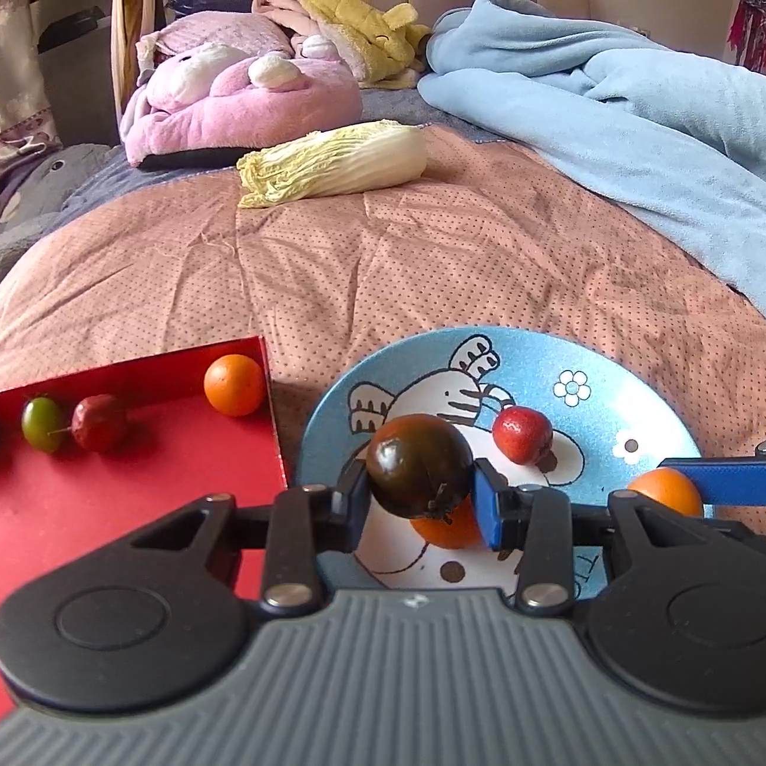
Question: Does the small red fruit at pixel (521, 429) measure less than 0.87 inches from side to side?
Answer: No.

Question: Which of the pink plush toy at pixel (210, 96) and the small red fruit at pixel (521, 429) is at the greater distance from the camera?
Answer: Farther: the pink plush toy

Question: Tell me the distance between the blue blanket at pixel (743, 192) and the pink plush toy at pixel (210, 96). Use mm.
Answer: Best guess: 687 millimeters.

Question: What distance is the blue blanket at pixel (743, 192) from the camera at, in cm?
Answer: Estimated at 35.6 centimeters.

